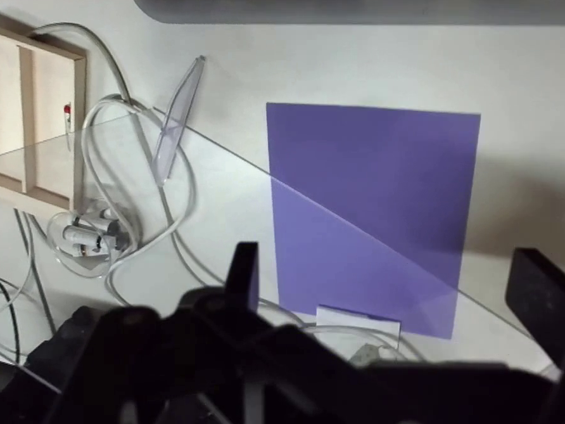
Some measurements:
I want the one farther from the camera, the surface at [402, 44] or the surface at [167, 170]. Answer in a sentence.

In terms of distance to the camera, between the surface at [402, 44] and the surface at [167, 170] the larger belongs to the surface at [167, 170].

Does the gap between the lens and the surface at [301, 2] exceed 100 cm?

No.

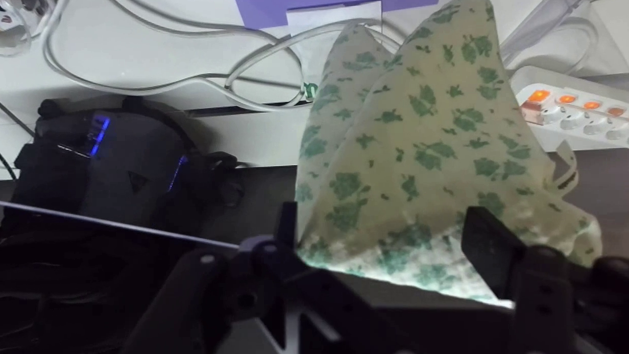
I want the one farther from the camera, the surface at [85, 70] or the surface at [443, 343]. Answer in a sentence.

In terms of distance to the camera, between the surface at [85, 70] and the surface at [443, 343] the larger belongs to the surface at [85, 70].

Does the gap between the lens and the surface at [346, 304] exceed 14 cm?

No.

